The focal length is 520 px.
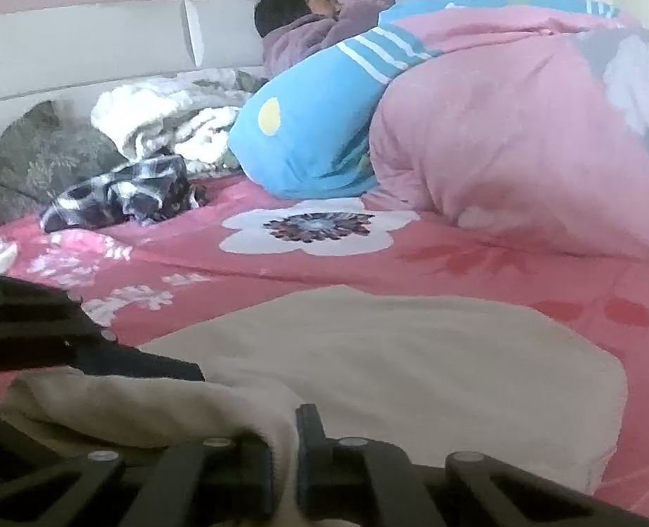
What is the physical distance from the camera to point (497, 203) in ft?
1.775

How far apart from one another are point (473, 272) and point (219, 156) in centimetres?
60.9

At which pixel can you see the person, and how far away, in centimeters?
(320, 22), 111.8 centimeters

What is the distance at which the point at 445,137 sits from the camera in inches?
22.09

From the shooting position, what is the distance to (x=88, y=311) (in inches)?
16.69

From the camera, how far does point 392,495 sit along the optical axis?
75 millimetres

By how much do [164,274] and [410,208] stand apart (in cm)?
33.1

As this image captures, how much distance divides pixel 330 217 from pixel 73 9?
0.822 meters

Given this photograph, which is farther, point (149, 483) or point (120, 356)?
point (120, 356)

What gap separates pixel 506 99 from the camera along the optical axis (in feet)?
1.721

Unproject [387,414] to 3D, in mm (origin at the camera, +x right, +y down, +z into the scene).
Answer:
(25, 59, 201)

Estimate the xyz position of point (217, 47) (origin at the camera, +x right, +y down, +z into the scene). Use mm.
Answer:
(-265, -560, 1255)

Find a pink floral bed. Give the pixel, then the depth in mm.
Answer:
[516,285], 465 mm

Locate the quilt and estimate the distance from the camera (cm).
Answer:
(586, 137), 47.5 cm

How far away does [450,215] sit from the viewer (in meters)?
0.607

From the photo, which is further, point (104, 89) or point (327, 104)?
point (104, 89)

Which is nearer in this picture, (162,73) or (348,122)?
(348,122)

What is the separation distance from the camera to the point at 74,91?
1.009 metres

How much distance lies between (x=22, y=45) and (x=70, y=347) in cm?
103.1

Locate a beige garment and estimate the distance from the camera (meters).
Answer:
(411,369), 0.225 meters

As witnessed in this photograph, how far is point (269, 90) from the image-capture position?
29.73 inches
